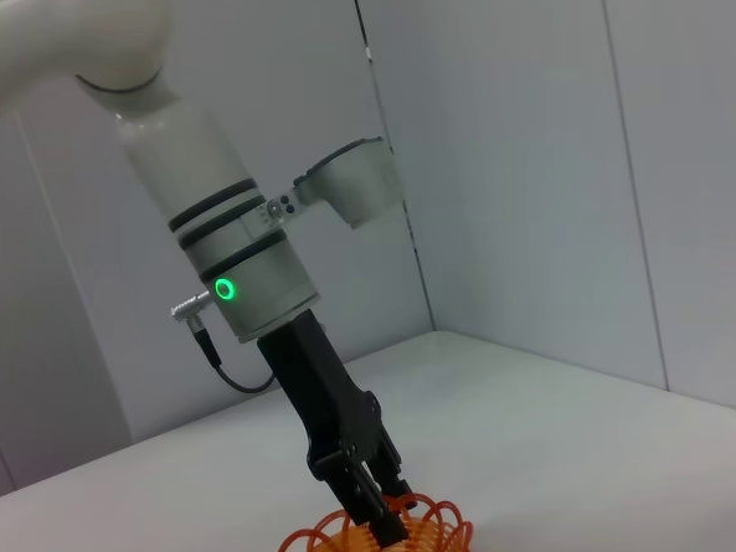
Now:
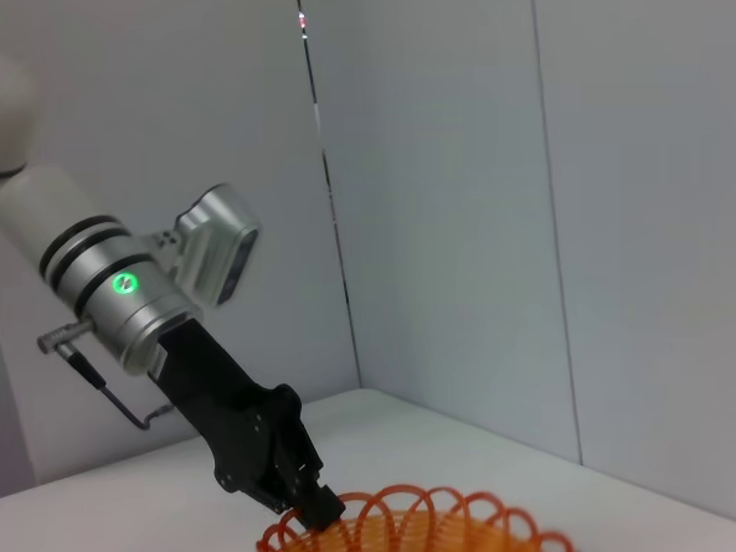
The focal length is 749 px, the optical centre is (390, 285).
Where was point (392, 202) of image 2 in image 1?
[453, 140]
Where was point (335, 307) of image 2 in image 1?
[402, 252]
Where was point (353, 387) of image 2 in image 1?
[426, 330]
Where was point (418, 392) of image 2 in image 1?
[493, 331]
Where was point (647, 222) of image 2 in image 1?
[727, 132]
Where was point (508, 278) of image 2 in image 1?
[579, 206]
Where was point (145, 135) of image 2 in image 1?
[202, 96]
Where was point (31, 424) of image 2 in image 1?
[123, 386]
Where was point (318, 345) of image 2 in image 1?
[388, 291]
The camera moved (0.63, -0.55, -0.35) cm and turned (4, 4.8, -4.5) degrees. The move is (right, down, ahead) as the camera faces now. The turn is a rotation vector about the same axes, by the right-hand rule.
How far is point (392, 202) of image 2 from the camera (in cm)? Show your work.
In image 1: (453, 140)
Lens distortion: small
With the camera's turn undone = (453, 140) rotated by (-4, -4.8, 4.5) degrees = (399, 197)
Disparity in x = 399 - 392 = 7 px, too small to triangulate
Depth ≈ 82.8 cm
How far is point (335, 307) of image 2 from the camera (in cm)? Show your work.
In image 1: (402, 252)
Lens distortion: small
With the camera's turn undone = (402, 252) rotated by (-4, -4.8, 4.5) degrees = (340, 303)
Disparity in x = 340 - 335 = 5 px, too small to triangulate
Depth ≈ 97.9 cm
